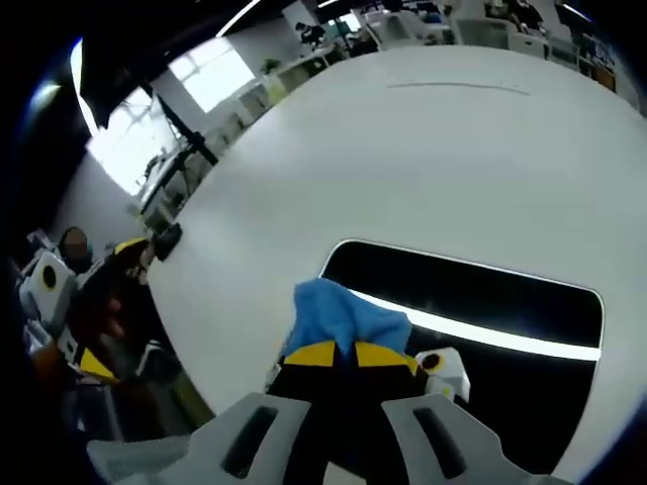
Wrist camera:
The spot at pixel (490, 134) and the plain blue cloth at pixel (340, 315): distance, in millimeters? 252 millimeters
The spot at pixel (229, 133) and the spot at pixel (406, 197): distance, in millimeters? 4685 millimeters
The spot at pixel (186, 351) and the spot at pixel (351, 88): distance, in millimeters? 607 millimeters
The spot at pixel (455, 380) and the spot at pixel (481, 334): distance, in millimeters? 31 millimeters
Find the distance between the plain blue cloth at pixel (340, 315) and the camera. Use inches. 4.3 inches
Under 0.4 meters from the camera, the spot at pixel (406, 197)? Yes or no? yes
